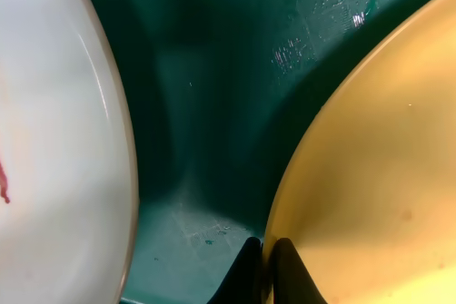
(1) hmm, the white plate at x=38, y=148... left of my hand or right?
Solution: Left
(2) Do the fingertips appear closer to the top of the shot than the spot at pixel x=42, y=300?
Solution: Yes
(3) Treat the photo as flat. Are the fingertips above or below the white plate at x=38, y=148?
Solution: Below
